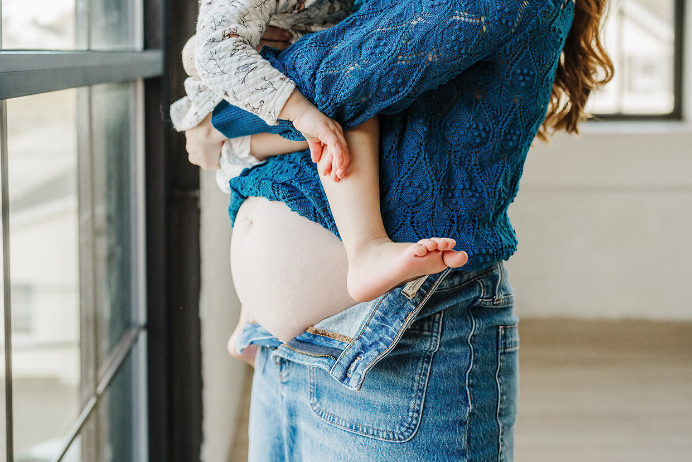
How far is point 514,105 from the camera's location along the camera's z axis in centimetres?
71

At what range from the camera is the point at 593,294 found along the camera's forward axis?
340 centimetres

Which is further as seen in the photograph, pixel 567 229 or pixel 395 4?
pixel 567 229

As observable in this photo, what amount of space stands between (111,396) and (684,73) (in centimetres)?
332

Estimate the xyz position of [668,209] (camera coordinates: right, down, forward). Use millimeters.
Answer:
(1634, -109, 3320)

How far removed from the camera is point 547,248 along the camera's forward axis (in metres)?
3.41

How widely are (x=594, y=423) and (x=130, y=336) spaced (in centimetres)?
187

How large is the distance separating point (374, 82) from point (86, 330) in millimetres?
803

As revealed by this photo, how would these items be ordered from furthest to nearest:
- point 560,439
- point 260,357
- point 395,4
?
point 560,439 > point 260,357 > point 395,4

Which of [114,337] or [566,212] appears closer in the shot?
[114,337]

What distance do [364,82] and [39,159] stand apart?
58 centimetres

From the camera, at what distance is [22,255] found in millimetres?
920

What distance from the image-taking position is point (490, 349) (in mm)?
791

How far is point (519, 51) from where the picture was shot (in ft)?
2.23

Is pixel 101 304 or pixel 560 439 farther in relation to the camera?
pixel 560 439

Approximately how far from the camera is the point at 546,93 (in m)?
0.75

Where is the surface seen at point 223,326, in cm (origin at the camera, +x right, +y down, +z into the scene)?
(-39, 30, 210)

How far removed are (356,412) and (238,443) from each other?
1839mm

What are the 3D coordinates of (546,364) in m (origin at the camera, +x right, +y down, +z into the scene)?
(0.93, 0.62, 3.06)

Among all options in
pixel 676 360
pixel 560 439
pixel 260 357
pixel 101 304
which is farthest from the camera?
pixel 676 360

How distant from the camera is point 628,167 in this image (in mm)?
3305

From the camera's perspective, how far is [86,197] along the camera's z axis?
1.19 meters

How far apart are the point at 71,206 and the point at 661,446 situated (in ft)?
7.15
